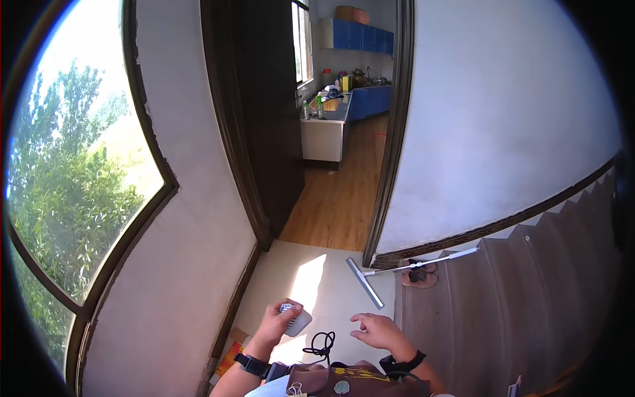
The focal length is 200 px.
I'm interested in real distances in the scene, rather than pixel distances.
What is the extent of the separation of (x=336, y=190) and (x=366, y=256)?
893 millimetres

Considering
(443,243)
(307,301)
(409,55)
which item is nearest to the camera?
(409,55)

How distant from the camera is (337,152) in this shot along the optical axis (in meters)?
2.140

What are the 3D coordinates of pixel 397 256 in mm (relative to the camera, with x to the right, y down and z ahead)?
(544, 387, 1291)

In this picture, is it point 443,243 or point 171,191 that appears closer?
point 171,191

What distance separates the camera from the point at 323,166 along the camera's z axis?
2.225 metres

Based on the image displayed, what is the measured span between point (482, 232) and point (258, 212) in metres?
1.543

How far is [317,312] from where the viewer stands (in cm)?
119.7

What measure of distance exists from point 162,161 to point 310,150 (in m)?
1.488

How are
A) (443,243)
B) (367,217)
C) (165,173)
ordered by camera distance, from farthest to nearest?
(367,217) > (443,243) > (165,173)

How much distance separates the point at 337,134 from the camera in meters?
2.020

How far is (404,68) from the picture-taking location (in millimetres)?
587

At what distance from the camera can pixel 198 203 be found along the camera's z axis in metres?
0.821

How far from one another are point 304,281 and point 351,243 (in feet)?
1.623

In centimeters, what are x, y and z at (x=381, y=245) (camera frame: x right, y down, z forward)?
(41.0, 29.6, 125.0)

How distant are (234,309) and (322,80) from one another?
3.015 m

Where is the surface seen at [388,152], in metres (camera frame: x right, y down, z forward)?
(0.315, -0.215, 0.854)

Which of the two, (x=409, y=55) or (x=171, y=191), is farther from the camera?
(x=171, y=191)

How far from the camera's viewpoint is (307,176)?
2176 mm

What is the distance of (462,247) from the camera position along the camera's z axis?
3.396 ft

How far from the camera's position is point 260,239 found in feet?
4.729

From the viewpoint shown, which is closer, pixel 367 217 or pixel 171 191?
pixel 171 191

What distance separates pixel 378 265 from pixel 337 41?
3017mm
